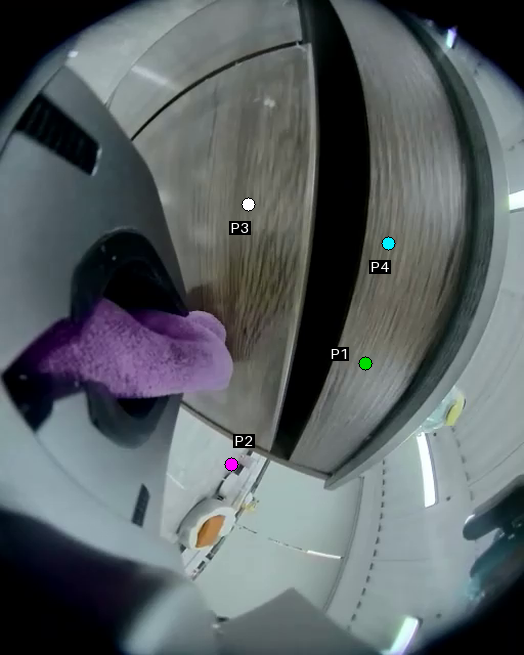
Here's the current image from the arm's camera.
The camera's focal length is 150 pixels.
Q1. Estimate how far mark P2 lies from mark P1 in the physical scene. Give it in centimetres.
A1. The 3D distance between mark P1 and mark P2 comes to 301.1 cm.

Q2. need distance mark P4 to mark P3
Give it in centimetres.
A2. A straight line from mark P4 to mark P3 would be 7.0 cm long.

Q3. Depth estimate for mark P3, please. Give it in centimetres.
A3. From the lens, mark P3 is about 6.9 cm away.

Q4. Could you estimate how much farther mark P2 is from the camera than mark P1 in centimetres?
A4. Relative to mark P1, mark P2 is further back by 199.3 cm.

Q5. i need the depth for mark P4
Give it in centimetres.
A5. Measured from the camera, mark P4 is 4.7 cm away.

